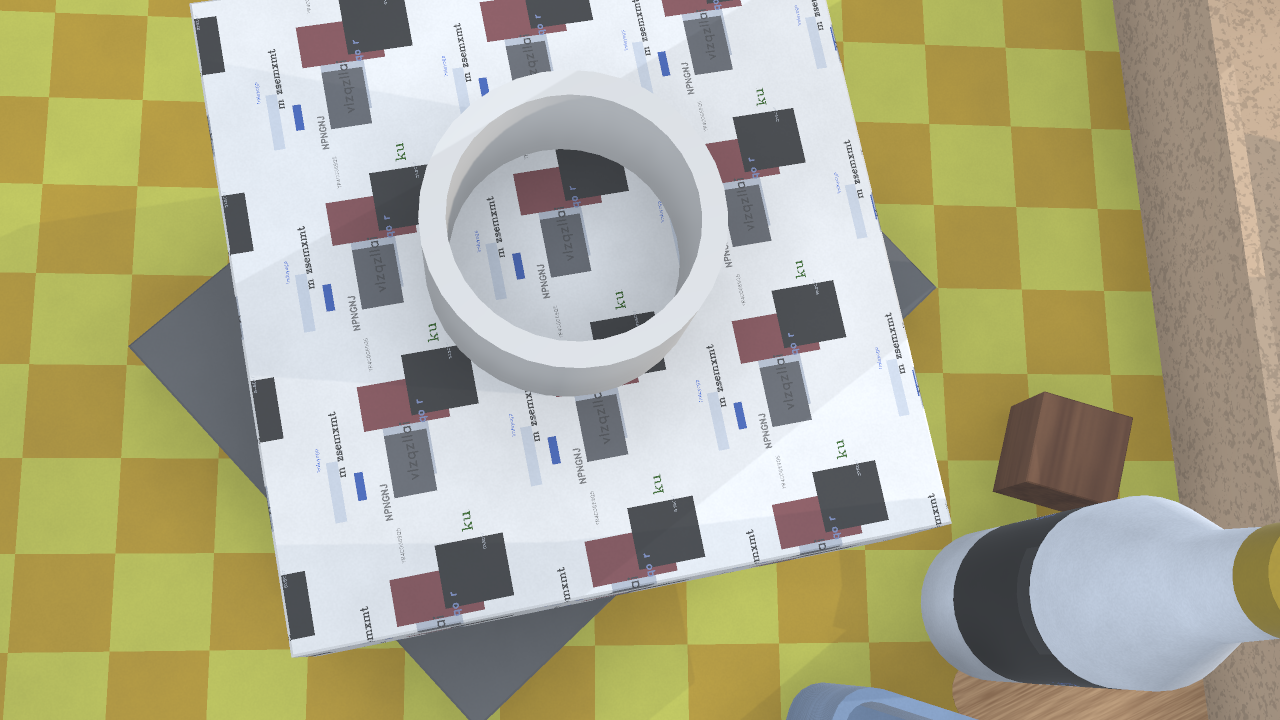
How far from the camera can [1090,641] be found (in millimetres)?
429

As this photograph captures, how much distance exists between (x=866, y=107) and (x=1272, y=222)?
0.606 ft

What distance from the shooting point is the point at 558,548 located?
448 millimetres

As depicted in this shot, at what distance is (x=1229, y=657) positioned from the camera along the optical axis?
55.8cm

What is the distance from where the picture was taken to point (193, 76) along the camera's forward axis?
1.905 feet

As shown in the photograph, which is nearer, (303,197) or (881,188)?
(303,197)

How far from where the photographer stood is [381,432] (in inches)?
17.68

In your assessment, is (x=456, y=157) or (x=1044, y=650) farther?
(x=1044, y=650)

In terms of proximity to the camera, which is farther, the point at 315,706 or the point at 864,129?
the point at 864,129

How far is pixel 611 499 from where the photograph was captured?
0.453 metres

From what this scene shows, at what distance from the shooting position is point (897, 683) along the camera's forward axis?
564 millimetres

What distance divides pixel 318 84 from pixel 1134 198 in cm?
35.4

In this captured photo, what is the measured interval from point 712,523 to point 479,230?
122 millimetres

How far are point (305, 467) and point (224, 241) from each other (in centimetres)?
16.1

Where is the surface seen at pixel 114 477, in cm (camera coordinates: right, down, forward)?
(-20.2, 4.5, 54.6)

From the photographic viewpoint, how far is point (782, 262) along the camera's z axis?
1.559 ft

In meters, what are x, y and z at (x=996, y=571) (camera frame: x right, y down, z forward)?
(0.124, 0.073, 0.493)
